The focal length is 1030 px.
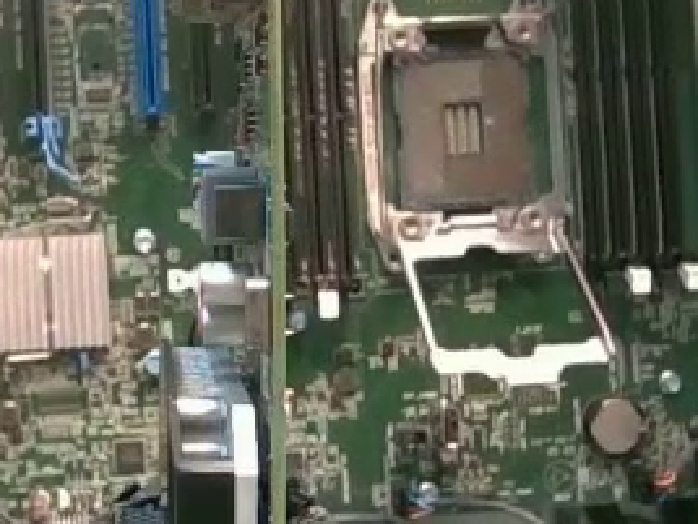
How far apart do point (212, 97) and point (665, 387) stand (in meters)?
0.202

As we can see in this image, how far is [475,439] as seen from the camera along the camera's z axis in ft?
1.312

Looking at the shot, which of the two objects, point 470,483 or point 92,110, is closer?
point 92,110

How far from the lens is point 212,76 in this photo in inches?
14.78

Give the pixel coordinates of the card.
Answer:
[225, 449]

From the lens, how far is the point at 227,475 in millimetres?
121

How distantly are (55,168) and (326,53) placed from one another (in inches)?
4.29

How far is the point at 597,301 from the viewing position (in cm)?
37.0

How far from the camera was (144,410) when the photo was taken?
374 millimetres

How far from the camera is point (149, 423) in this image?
0.375m

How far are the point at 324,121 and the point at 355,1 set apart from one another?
0.047 m

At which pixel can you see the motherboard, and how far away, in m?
(45, 108), 0.362 m

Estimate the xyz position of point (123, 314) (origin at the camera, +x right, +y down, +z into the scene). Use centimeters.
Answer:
(-8.3, 1.9, 37.1)

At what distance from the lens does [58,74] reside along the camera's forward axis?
36.5cm

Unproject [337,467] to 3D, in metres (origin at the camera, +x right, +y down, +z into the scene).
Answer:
(-0.005, 0.076, 0.389)

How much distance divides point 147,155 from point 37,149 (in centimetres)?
4.0

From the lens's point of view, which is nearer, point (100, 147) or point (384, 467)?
point (100, 147)

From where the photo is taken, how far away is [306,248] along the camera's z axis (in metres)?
0.382
